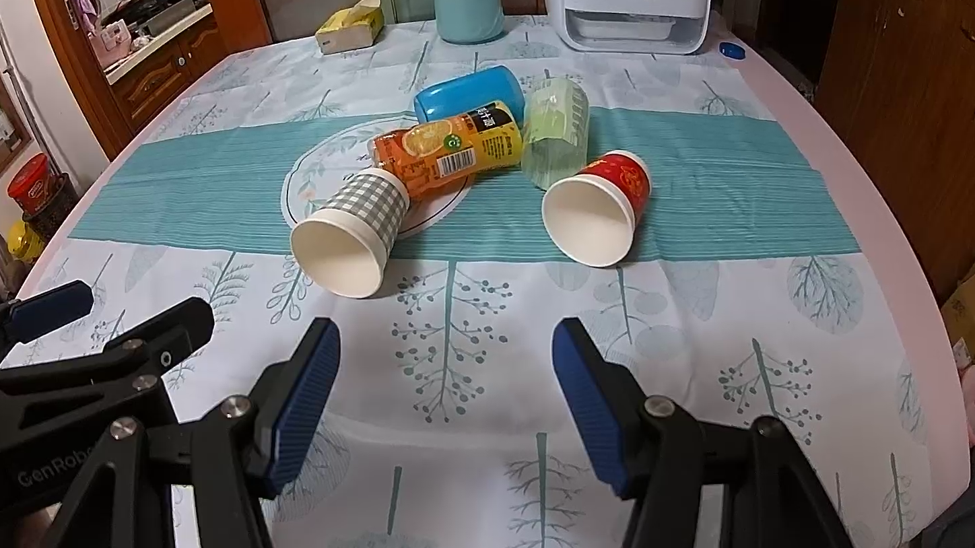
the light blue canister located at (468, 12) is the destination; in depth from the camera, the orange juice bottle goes farther
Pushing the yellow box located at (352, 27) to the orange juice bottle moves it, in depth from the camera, closer
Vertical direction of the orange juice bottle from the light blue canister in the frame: down
